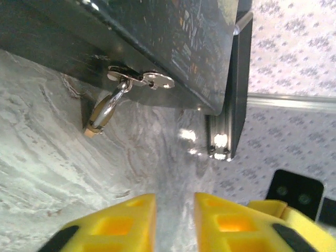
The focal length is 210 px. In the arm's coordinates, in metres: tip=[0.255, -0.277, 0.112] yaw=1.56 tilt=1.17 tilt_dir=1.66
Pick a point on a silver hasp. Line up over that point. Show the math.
Silver hasp: pixel (137, 79)
Spot straight below the gripper: (34, 161)
Offset right in the image ≈ 0.019 m
Offset up in the image ≈ 0.052 m
Image right, in the arm's axes = (cos(yaw), sin(yaw)) = (cos(1.56), sin(1.56)) = (0.011, 1.000)
Image up, in the arm's axes = (-sin(yaw), cos(yaw)) = (-1.000, 0.011)
Move = offset right · image right + offset up · image up = 0.019 · (0.011, 1.000) + 0.052 · (-1.000, 0.011) = (-0.052, 0.020) m
Goal = tip + move = (0.255, -0.277) + (-0.052, 0.020) = (0.203, -0.257) m
Length of the move = √((-0.052)² + 0.020²) = 0.056 m
Lined up already (within 0.02 m)? 0.056 ≥ 0.02, so no
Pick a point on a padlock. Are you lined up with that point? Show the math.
Padlock: pixel (93, 127)
Spot straight below the gripper: (34, 161)
Offset right in the image ≈ 0.033 m
Offset up in the image ≈ 0.014 m
Image right, in the arm's axes = (cos(yaw), sin(yaw)) = (cos(1.56), sin(1.56)) = (0.011, 1.000)
Image up, in the arm's axes = (-sin(yaw), cos(yaw)) = (-1.000, 0.011)
Move = offset right · image right + offset up · image up = 0.033 · (0.011, 1.000) + 0.014 · (-1.000, 0.011) = (-0.014, 0.033) m
Goal = tip + move = (0.255, -0.277) + (-0.014, 0.033) = (0.241, -0.244) m
Length of the move = √((-0.014)² + 0.033²) = 0.036 m
Lined up (within 0.02 m)? 0.036 ≥ 0.02, so no
